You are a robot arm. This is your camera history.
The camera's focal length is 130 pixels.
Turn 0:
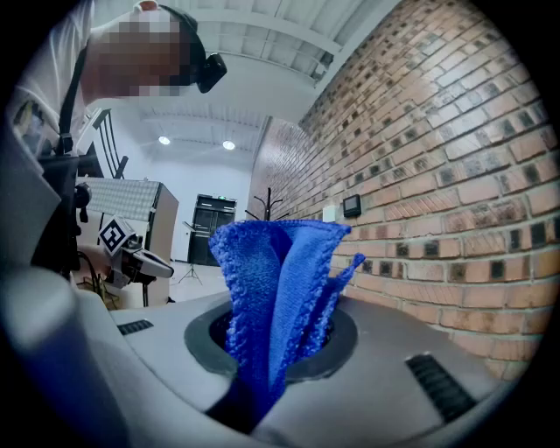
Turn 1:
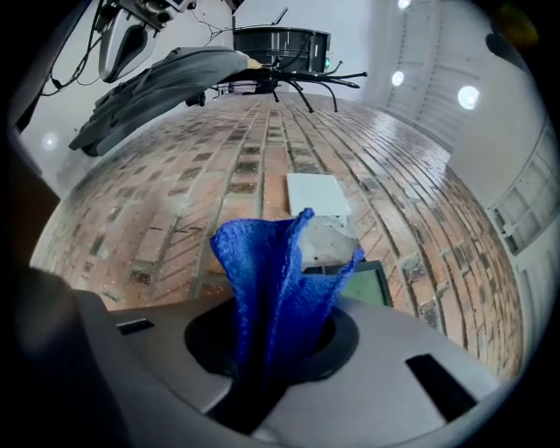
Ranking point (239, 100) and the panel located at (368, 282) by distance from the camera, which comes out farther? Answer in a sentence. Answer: Of point (239, 100) and the panel located at (368, 282), the more remote from the camera is point (239, 100).
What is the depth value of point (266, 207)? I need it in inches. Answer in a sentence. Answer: The scene depth at point (266, 207) is 7 inches.
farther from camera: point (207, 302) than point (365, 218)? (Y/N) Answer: N.
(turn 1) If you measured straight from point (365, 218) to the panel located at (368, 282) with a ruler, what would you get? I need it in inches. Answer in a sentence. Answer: distance from point (365, 218) to the panel located at (368, 282) is roughly 4 inches
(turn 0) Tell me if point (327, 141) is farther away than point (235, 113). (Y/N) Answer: N.
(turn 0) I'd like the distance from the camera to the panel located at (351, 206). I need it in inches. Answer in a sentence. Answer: Looking through the camera, the panel located at (351, 206) is about 21 inches away.
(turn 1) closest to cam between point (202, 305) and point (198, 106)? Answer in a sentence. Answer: For point (202, 305) versus point (198, 106), closer to the camera is point (202, 305).
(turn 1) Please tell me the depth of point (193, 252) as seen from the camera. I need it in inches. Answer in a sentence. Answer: The distance between the camera and point (193, 252) comes out to 6 inches.
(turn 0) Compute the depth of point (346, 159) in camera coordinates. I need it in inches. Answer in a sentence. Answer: The camera sees point (346, 159) at a depth of 23 inches.
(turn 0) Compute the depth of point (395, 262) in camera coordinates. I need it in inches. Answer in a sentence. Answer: The distance between the camera and point (395, 262) comes out to 13 inches.
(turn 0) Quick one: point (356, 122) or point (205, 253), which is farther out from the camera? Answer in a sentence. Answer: Of point (205, 253) and point (356, 122), the one sitting further away is point (205, 253).
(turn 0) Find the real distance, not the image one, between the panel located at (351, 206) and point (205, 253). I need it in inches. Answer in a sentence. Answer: Taking depth into account, the panel located at (351, 206) and point (205, 253) are 237 inches apart.
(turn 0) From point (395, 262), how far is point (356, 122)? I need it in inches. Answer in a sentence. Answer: The segment joining point (395, 262) and point (356, 122) has a length of 26 inches.
